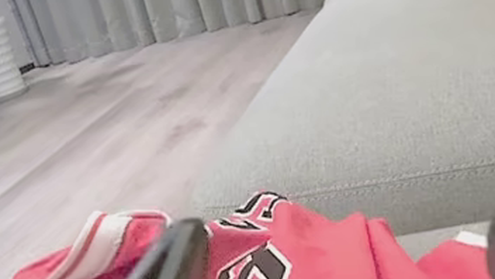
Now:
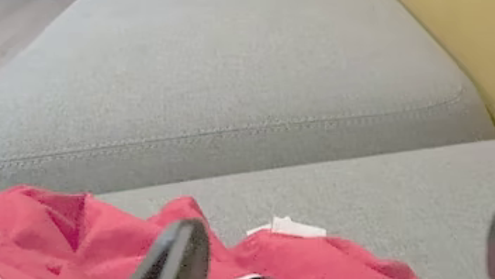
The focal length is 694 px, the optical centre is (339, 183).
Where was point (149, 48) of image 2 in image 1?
[388, 82]
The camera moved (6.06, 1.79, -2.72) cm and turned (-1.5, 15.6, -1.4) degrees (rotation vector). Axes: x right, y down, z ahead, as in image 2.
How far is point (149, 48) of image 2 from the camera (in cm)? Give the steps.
In image 1: (388, 82)
Lens distortion: small
Corrected for the turn = (388, 82) rotated by (1.5, -15.6, 1.4) degrees = (200, 60)
Shift in x = 200 − 149 = 51 px
Pixels from centre = 200 − 339 = -139 px
Depth = (focal length × move right − pixels from centre × move ahead) / shift = (694 × 6.06 − (-139) × (-2.72)) / 51 = (4205.64 − 378.08) / 51 = 3827.56 / 51 = 75.1 cm
